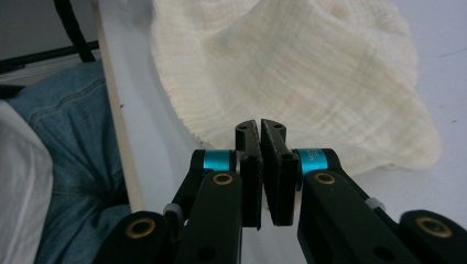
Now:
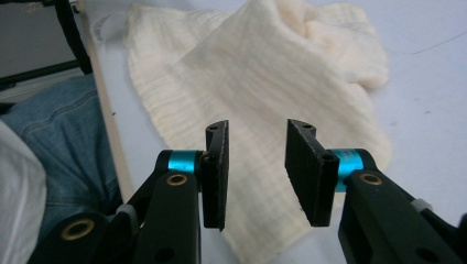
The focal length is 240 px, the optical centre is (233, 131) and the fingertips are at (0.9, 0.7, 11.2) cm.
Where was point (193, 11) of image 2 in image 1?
out of view
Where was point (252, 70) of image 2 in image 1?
[281, 55]
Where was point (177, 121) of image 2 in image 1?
[198, 109]
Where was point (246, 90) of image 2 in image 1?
[272, 77]
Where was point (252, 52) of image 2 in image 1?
[282, 35]
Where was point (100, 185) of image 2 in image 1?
[106, 175]
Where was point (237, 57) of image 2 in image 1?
[264, 43]
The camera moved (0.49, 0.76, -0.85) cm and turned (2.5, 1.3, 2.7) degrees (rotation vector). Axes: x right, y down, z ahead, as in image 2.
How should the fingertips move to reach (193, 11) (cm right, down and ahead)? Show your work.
Same point in image 1: out of view, so can't triangulate
Depth ~ 28.1 cm
Right of the camera ~ -4.7 cm
Down from the camera ~ -14.2 cm
Offset = (right, down, depth) - fingertips = (-4.7, -14.2, 28.1) - (0.9, 0.7, 11.2) = (-5.6, -14.9, 16.9) cm
Is that point where the fingertips would close? no
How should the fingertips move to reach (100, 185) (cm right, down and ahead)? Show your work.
Same point in image 1: (106, 175)
Lens distortion: small
Without the rotation = (106, 175) rotated by (-2.5, -1.3, -2.7) degrees = (100, 193)
Parallax in y = 193 - 185 = 8 px, too small to triangulate
Depth ~ 30.0 cm
Right of the camera = (x - centre x) * depth / focal length = (100 - 233) * 30.0 / 240 = -16.6 cm
Down from the camera = (y - centre y) * depth / focal length = (185 - 131) * 30.0 / 240 = 6.8 cm
Offset = (right, down, depth) - fingertips = (-16.6, 6.8, 30.0) - (0.9, 0.7, 11.2) = (-17.5, 6.1, 18.8) cm
Is that point where the fingertips would close? no
